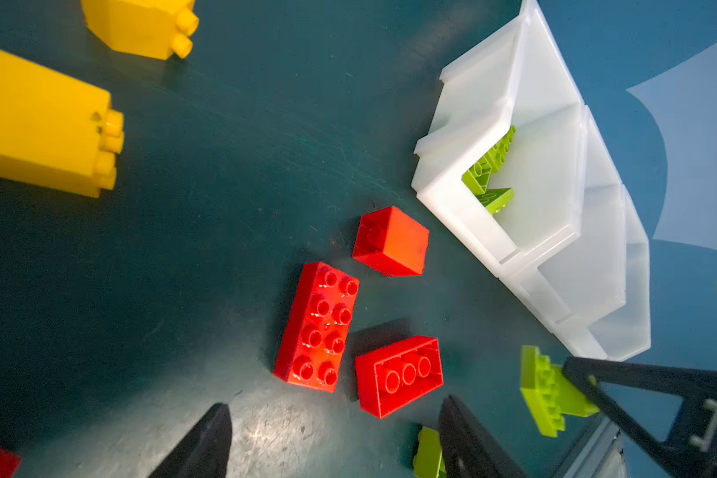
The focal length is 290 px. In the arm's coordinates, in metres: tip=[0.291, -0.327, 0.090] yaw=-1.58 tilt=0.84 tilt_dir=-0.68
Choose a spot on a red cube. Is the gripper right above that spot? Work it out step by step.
Red cube: pixel (391, 242)
Spot straight below the gripper: (244, 363)
Error right in the image ≈ 0.079 m
Error up in the image ≈ 0.063 m
Image right, in the arm's axes = (cos(yaw), sin(yaw)) = (cos(-1.58), sin(-1.58)) = (-0.009, -1.000)
Image up, in the arm's axes = (-sin(yaw), cos(yaw)) = (1.000, -0.009)
Move = error right × image right + error up × image up = 0.079 × (-0.009, -1.000) + 0.063 × (1.000, -0.009) = (0.062, -0.080) m
New position = tip + move = (0.291, -0.327) + (0.062, -0.080) = (0.353, -0.407) m
Length of the move = √(0.062² + (-0.080)²) = 0.101 m
Lined up (within 0.02 m)? 0.101 ≥ 0.02, so no
